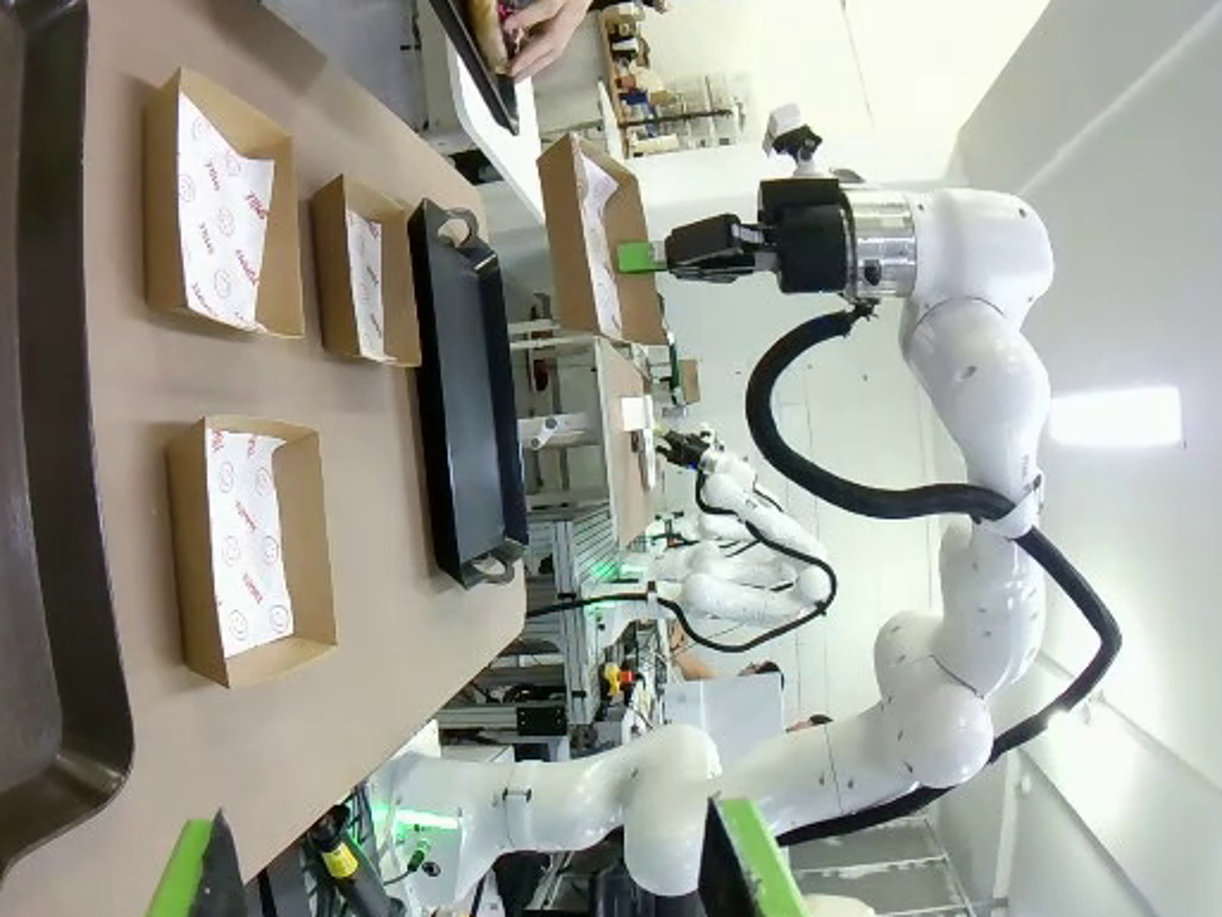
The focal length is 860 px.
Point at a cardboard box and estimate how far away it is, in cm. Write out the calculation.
Location: (296, 460)
Edge pixels: (240, 418), (262, 679)
Apparent size = √((262 − 240)² + (679 − 418)²) = 262 px
Physical size ≈ 15.5 cm
Distance from the camera = focal length × physical size ÷ apparent size = 860 × 15.5 ÷ 262 = 50.9 cm
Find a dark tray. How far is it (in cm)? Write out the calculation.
Location: (477, 379)
Edge pixels: (447, 210), (484, 580)
Apparent size = √((484 − 447)² + (580 − 210)²) = 372 px
Physical size ≈ 41.5 cm
Distance from the camera = focal length × physical size ÷ apparent size = 860 × 41.5 ÷ 372 = 95.9 cm
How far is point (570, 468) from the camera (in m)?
3.054
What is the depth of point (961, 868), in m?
4.193
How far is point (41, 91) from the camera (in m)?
0.318
